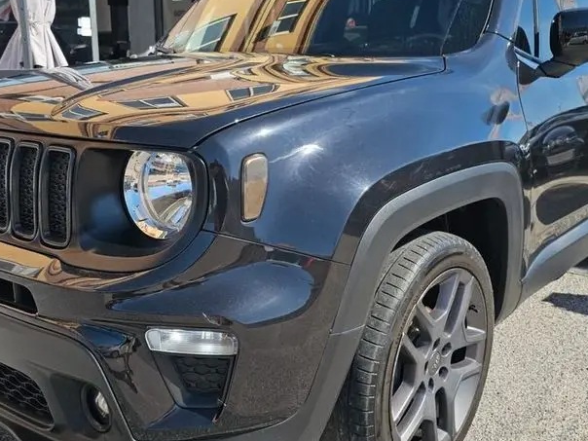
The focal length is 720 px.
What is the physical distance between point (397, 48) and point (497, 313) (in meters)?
1.04

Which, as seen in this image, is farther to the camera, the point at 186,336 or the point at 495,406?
the point at 495,406

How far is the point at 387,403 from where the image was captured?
204 cm

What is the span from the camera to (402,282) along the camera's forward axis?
202cm

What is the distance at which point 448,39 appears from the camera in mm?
2570

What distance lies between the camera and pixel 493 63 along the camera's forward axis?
2472 millimetres

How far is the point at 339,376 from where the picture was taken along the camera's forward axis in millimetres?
1876

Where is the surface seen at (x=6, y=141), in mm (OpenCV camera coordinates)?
(-780, -214, 1953)

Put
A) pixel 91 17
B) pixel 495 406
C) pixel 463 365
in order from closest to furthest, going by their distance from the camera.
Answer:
1. pixel 463 365
2. pixel 495 406
3. pixel 91 17

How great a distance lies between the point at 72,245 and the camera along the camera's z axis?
5.78 feet

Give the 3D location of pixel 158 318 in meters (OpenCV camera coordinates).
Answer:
(-0.31, 0.22, 1.63)

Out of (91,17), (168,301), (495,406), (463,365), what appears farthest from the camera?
(91,17)

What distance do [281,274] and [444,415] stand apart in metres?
0.99

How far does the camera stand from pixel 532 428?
269 centimetres

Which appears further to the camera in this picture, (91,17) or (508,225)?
(91,17)

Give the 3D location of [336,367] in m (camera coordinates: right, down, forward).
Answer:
(0.11, 0.38, 1.85)

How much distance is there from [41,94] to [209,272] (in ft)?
2.76

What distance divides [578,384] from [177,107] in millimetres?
2160

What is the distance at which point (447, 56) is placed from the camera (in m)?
2.42

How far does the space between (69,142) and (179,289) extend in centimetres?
48

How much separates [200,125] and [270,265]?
1.20 feet

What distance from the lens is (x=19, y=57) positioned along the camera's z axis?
666 centimetres
